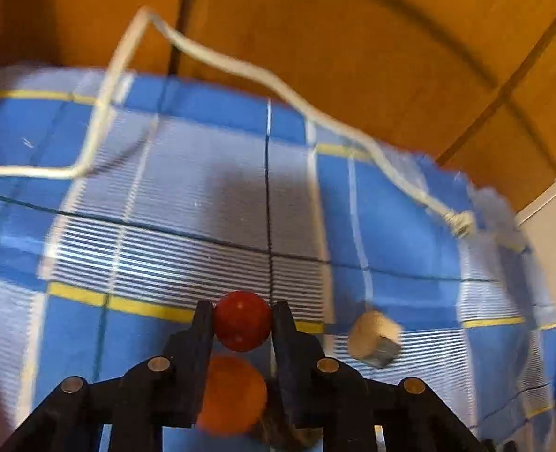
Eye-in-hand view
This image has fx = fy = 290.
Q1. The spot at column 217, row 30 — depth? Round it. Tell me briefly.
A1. In this image, the depth of the spot at column 217, row 30 is roughly 22 cm.

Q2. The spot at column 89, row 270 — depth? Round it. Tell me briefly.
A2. In this image, the depth of the spot at column 89, row 270 is roughly 13 cm.

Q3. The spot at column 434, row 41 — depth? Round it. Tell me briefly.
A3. In this image, the depth of the spot at column 434, row 41 is roughly 23 cm.

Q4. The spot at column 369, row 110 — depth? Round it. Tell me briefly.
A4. In this image, the depth of the spot at column 369, row 110 is roughly 31 cm.

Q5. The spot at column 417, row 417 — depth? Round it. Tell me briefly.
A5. In this image, the depth of the spot at column 417, row 417 is roughly 6 cm.

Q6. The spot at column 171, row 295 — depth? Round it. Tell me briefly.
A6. In this image, the depth of the spot at column 171, row 295 is roughly 14 cm.

